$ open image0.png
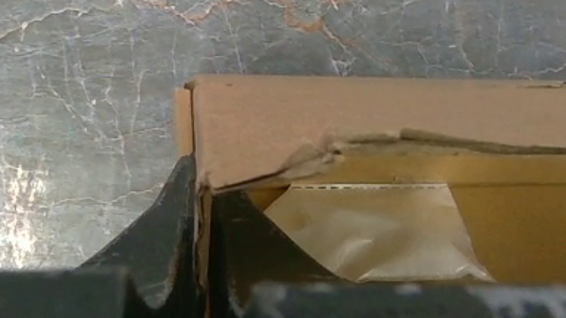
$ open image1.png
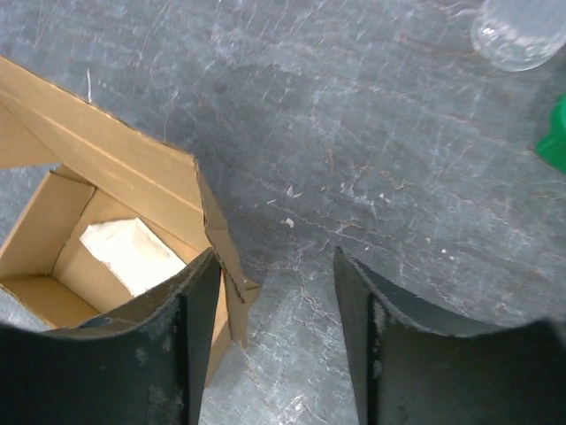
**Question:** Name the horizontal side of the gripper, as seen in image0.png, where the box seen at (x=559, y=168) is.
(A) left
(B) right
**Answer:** B

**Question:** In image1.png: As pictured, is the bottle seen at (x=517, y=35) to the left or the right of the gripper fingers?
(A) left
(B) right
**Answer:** B

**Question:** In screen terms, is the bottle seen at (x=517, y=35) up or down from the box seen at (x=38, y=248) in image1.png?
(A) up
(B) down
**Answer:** A

